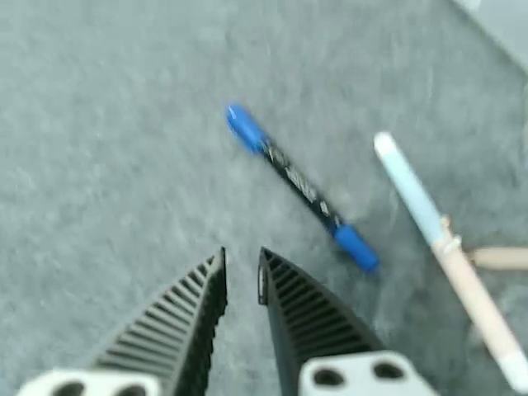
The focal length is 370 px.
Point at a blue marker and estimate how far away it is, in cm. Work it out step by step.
Position in the image: (299, 186)
Edge pixels: (227, 107), (374, 270)
Apparent size = sqrt((374 - 227)^2 + (270 - 107)^2) = 219 px
True size: about 13.0 cm
Distance = focal length * true size / apparent size = 370 * 13.0 / 219 = 22.0 cm
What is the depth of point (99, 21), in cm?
30.3
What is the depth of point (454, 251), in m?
0.18
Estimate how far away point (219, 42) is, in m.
0.27
